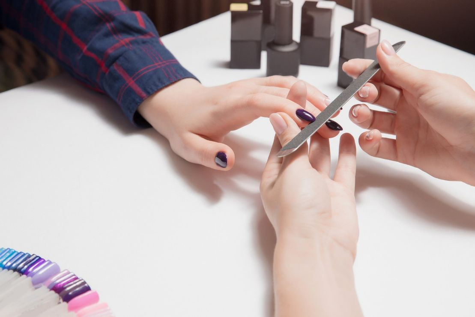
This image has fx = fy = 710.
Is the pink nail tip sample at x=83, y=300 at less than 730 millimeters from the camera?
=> yes
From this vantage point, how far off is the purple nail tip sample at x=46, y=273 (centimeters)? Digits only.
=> 54.9
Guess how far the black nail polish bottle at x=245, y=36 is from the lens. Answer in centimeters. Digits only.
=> 81.4
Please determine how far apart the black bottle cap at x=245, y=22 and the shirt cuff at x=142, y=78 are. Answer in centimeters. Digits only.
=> 14.7
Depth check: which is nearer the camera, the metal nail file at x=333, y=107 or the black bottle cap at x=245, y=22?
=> metal nail file
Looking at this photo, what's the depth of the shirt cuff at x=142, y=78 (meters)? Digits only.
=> 0.730
